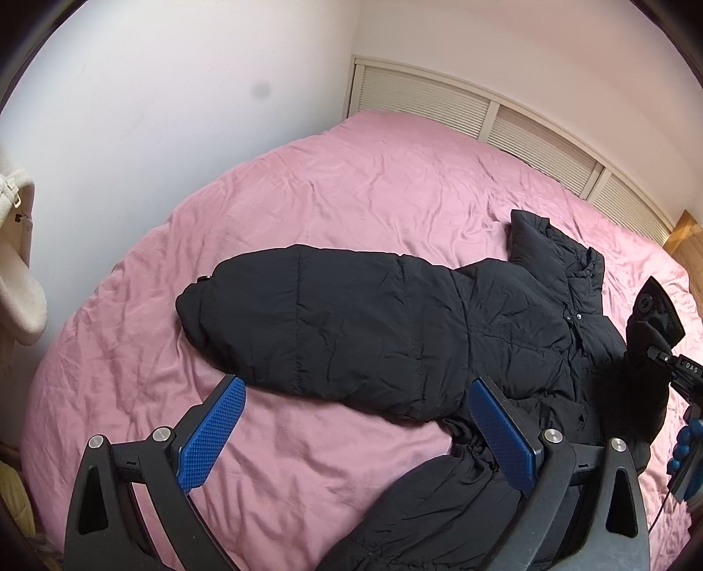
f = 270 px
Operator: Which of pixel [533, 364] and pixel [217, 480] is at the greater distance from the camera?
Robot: pixel [533, 364]
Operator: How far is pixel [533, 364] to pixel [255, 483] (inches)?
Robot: 15.0 in
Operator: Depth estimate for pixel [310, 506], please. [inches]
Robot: 7.9 in
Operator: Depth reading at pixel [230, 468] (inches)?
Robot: 8.3 in
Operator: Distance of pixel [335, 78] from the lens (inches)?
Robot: 41.0 in
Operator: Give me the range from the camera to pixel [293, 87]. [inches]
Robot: 32.9 in
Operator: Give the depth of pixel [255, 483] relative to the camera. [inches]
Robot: 8.1 in
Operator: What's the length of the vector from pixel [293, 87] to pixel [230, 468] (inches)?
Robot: 47.8 in
